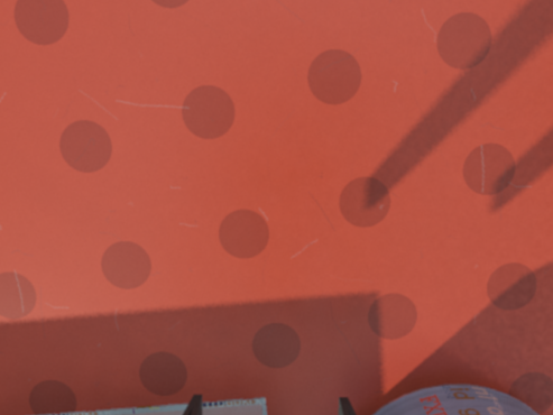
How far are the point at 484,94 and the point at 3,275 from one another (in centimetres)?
17.2

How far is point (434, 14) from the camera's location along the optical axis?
0.152 m

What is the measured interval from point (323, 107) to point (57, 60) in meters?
0.086

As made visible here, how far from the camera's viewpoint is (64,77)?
0.156 m

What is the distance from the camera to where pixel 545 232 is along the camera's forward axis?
0.165 metres

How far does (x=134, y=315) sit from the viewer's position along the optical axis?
17.1 centimetres

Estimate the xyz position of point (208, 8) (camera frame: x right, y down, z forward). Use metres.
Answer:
(-0.021, -0.062, 0.152)

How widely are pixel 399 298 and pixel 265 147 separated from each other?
70mm

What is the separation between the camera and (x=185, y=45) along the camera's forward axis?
0.154 m

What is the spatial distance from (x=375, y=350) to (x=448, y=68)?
0.099 m

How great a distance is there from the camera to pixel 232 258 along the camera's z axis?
0.167 meters

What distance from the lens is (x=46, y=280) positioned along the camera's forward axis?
0.554 feet

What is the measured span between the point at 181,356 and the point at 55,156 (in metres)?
0.081

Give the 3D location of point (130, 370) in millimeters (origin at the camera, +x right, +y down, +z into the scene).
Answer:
(-52, 59, 175)

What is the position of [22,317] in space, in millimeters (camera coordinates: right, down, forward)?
(-89, 39, 171)

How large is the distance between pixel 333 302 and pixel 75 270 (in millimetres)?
90

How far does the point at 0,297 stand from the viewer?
170 millimetres

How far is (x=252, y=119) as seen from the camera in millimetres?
158
